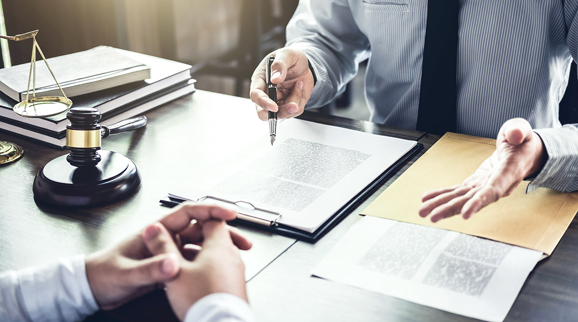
Find how much deeper the ballpoint pen at (271, 96) is than the clipboard clip at (247, 215) in this image. Answer in centimeters. No need to be exact. -> ~18 centimetres
Using depth, how far is the document page at (301, 171) from the ballpoint pen at (271, 96)? Answer in centimeters. No need to be exact. -> ~14 centimetres
If I'm looking through this camera, how far away is the surface at (282, 170)? Answer in centimeters. No need to be exact. -> ~108 centimetres
